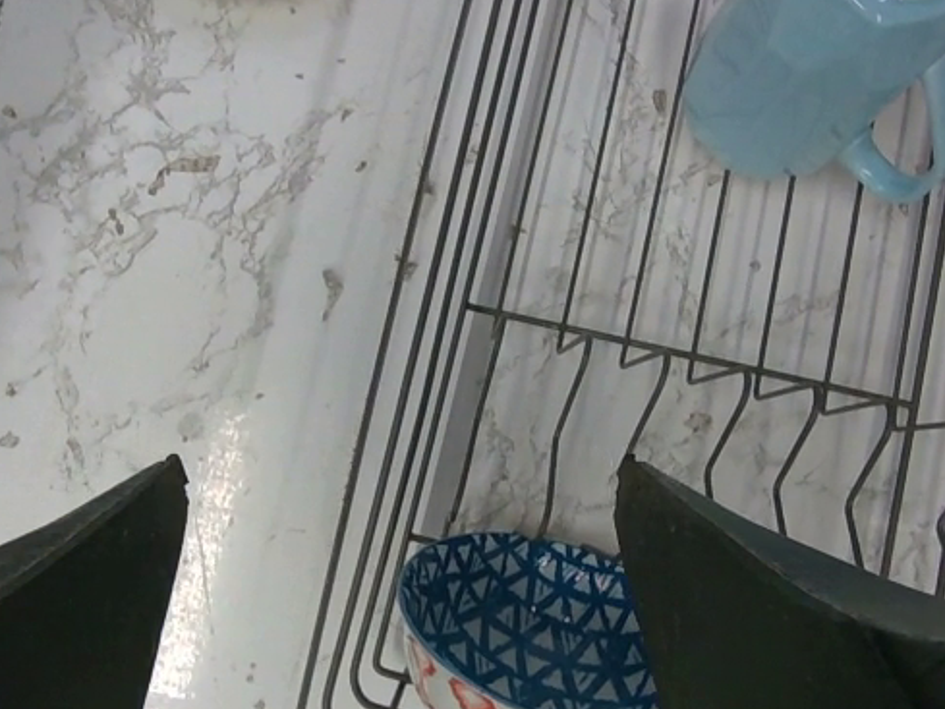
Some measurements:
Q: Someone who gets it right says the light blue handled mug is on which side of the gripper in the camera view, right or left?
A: Right
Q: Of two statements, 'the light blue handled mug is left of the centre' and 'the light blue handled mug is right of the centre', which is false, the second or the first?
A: The first
